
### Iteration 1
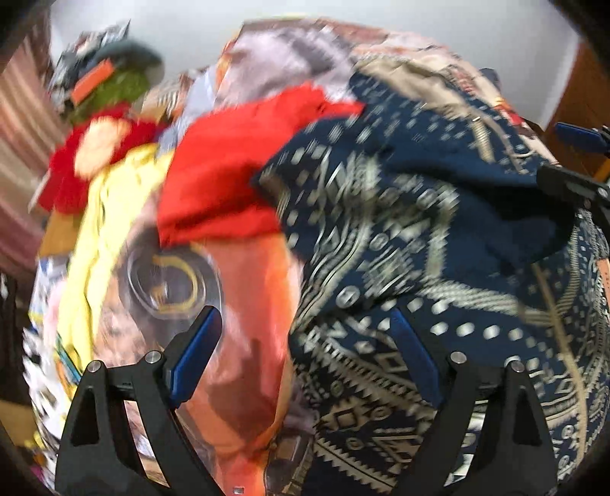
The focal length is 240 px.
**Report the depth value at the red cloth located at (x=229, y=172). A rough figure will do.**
196 millimetres

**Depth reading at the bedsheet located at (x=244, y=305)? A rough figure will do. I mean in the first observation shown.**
194 millimetres


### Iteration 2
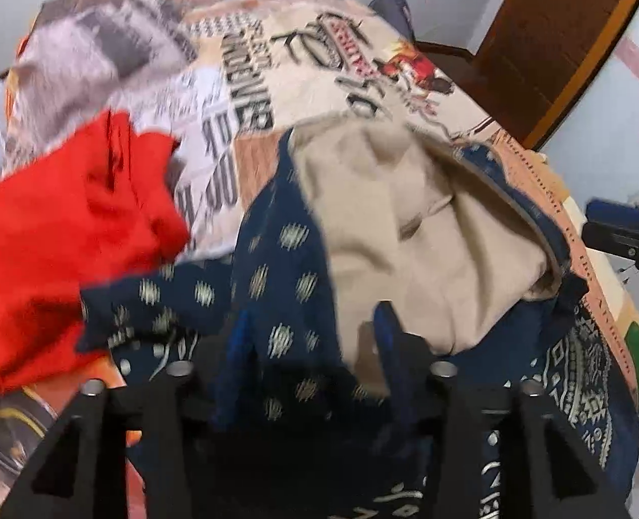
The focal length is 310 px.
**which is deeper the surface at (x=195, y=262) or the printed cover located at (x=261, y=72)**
the printed cover located at (x=261, y=72)

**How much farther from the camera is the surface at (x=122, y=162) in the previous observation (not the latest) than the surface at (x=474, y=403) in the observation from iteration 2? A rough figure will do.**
259 millimetres

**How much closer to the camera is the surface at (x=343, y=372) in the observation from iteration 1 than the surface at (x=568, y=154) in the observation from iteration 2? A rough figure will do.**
718 millimetres

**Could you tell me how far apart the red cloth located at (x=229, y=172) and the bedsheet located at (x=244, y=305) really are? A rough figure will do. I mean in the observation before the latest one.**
119 millimetres

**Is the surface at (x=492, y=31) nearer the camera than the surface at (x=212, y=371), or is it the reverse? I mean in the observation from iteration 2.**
the surface at (x=212, y=371)

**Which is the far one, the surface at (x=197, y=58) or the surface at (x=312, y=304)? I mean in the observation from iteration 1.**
the surface at (x=197, y=58)

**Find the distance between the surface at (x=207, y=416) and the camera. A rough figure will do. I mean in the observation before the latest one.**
139 millimetres

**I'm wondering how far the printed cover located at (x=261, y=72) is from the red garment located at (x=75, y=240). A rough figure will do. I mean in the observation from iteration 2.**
270 millimetres

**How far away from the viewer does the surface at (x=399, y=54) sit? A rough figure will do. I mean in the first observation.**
402 millimetres

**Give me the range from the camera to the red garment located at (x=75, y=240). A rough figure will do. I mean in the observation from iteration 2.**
194 millimetres

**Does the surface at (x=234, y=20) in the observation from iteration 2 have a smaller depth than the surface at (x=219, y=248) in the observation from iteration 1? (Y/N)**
N

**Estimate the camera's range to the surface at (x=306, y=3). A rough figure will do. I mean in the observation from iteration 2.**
401 millimetres

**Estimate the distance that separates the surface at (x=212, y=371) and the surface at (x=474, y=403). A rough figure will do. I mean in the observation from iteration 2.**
72 millimetres

